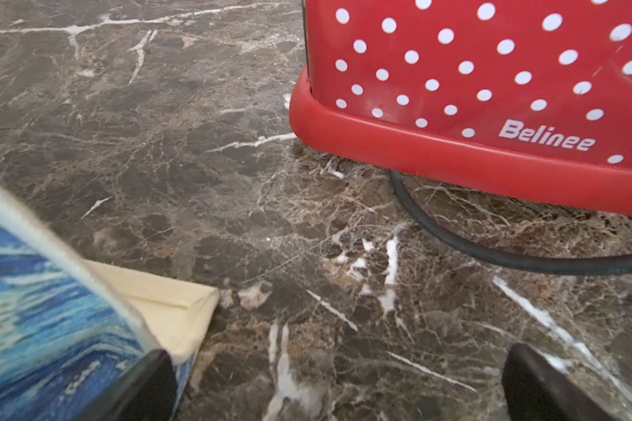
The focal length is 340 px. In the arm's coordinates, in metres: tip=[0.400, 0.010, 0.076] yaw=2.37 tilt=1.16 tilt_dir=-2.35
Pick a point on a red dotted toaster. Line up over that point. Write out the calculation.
Red dotted toaster: at (567, 33)
Spot straight below the gripper: (337, 402)
Error right in the image: about 0.086 m
Error up in the image: about 0.099 m
Image right, in the arm's axes = (cos(yaw), sin(yaw)) = (cos(2.37), sin(2.37)) = (-0.717, 0.697)
Image up, in the arm's axes = (-sin(yaw), cos(yaw)) = (-0.697, -0.717)
Move = error right * image right + error up * image up = 0.086 * (-0.717, 0.697) + 0.099 * (-0.697, -0.717) = (-0.131, -0.011) m
Target = tip + move = (0.400, 0.010) + (-0.131, -0.011) = (0.269, -0.001) m
Distance to move = sqrt((-0.131)^2 + (-0.011)^2) = 0.131 m
Lined up before the move (within 0.02 m)? 0.131 >= 0.02, so no
